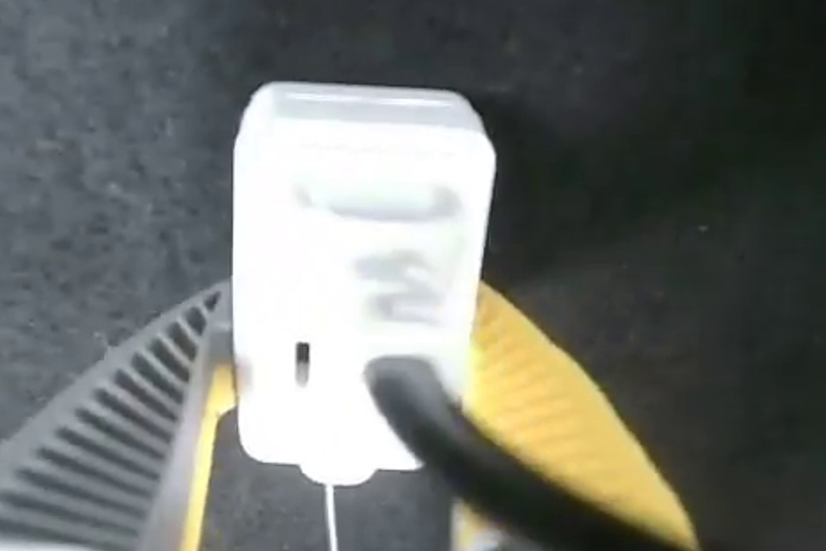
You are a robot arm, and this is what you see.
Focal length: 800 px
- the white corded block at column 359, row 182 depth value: 9.1 centimeters
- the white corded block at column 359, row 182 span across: 3.0 centimeters
